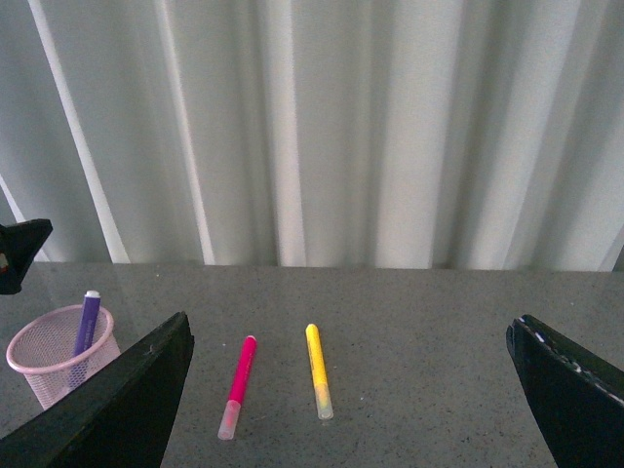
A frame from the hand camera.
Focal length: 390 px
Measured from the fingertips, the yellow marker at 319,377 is 358 millimeters away.
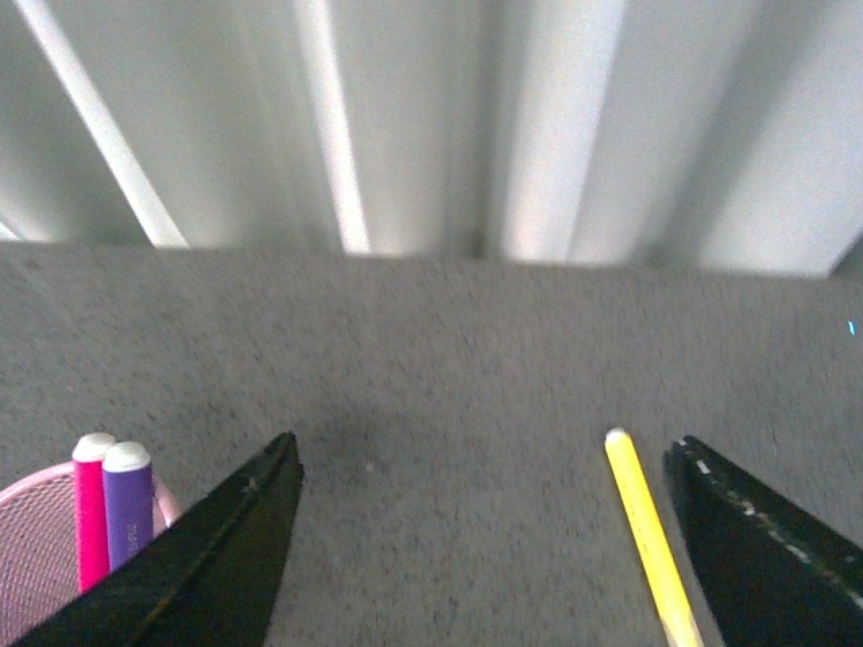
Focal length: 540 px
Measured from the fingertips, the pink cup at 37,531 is 200 millimeters away.
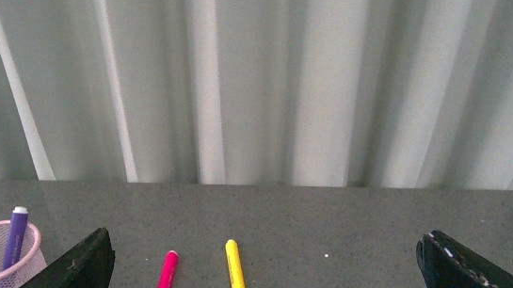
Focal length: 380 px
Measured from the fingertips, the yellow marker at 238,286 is 361 millimeters away.
